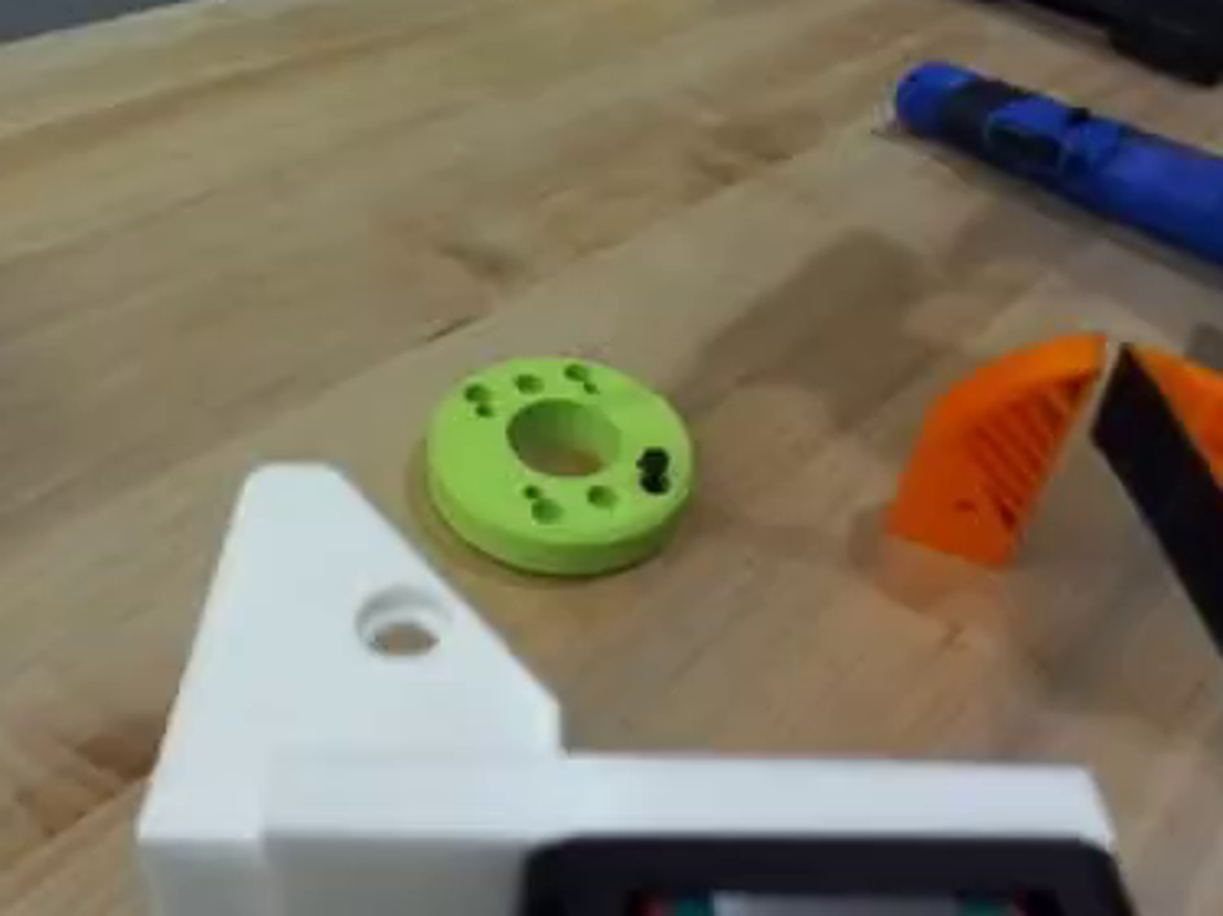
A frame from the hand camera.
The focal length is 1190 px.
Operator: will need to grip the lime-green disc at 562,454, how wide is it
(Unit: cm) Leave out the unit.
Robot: 8.6
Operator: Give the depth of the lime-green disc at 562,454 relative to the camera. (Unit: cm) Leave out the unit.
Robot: 41.1
